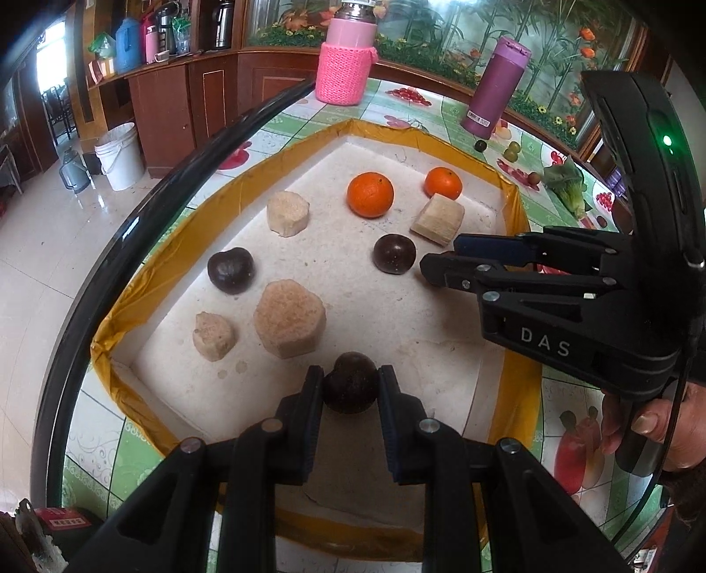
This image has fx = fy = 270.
How far back from the lens is the dark round fruit @ (351, 385)? Give it in inches.
Answer: The camera is 4.4 inches from the dark round fruit @ (351, 385).
Please give distance of the dark round fruit @ (351, 385) from the surface at (251, 292). Give it in inches.
Answer: My estimate is 3.1 inches.
Compute the depth of the surface at (231, 364) in camera coordinates. Give it in inches.
Answer: 5.0 inches.
